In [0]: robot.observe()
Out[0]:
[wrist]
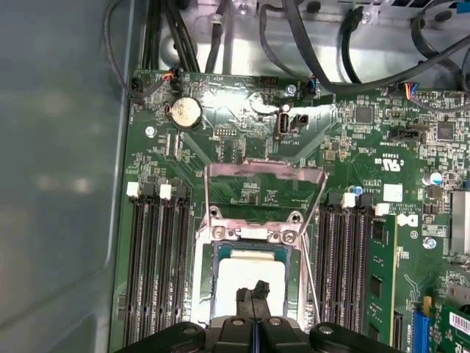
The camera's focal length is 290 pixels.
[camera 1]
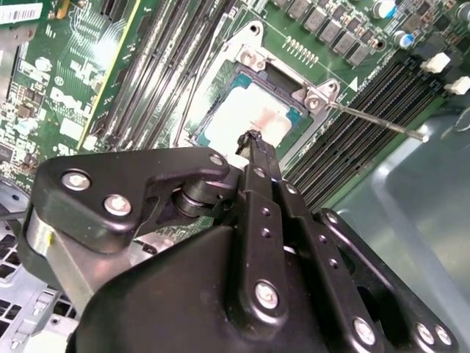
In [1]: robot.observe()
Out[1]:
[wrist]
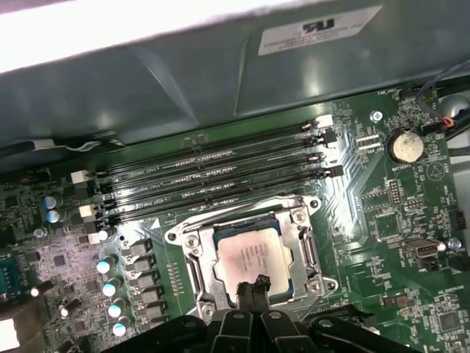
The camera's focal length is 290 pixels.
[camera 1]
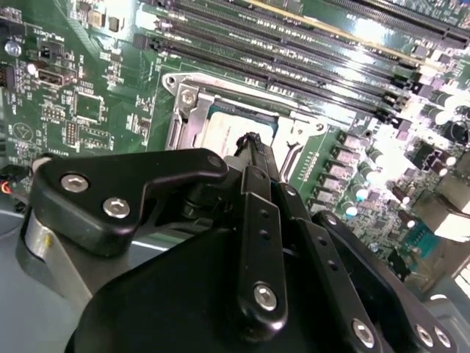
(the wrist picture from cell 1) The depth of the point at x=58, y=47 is 0.037 m.
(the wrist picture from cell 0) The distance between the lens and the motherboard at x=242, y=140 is 0.201 m.
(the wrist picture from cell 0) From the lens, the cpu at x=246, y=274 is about 0.188 m away.
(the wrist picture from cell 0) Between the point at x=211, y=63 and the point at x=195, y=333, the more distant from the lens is the point at x=211, y=63.
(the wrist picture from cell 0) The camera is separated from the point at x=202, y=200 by 0.199 m.
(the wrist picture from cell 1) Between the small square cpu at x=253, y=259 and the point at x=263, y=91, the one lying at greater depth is the small square cpu at x=253, y=259.
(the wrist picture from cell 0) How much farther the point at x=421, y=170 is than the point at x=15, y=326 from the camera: 0.092 m.
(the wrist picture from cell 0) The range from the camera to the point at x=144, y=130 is 0.201 m.
